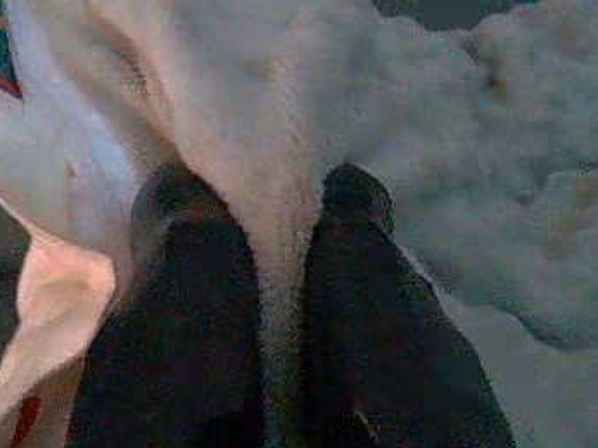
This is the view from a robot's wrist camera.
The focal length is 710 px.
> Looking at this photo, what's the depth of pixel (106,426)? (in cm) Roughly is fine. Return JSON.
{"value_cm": 6}
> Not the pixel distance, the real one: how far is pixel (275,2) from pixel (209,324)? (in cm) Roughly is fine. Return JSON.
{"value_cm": 7}
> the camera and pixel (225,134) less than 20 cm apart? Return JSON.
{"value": true}
